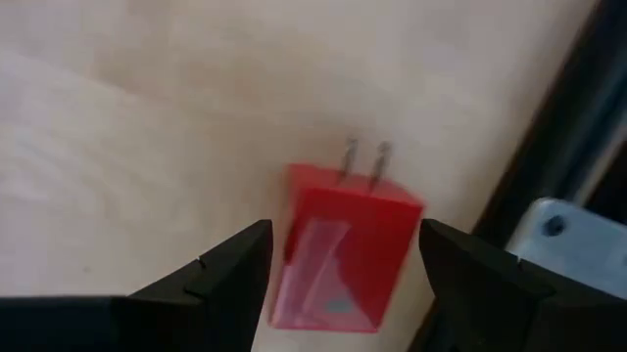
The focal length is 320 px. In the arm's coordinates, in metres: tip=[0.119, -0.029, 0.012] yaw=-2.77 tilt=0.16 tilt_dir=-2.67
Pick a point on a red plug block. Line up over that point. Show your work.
Red plug block: at (358, 214)
Where the gripper would land: (345, 231)
Offset right in the picture ≈ 0.004 m
Offset up in the picture ≈ 0.008 m
Picture right, in the arm's axes = (cos(yaw), sin(yaw)) = (cos(-2.77), sin(-2.77)) = (-0.932, -0.363)
Picture up, in the arm's axes = (-sin(yaw), cos(yaw)) = (0.363, -0.932)
Move = offset right × picture right + offset up × picture up = 0.004 × (-0.932, -0.363) + 0.008 × (0.363, -0.932) = (-0.001, -0.009) m
Goal = tip + move = (0.119, -0.029) + (-0.001, -0.009) = (0.118, -0.038) m
Distance to move = √((-0.001)² + (-0.009)²) = 0.009 m
Lined up before the move (within 0.02 m)? 0.009 < 0.02, so yes
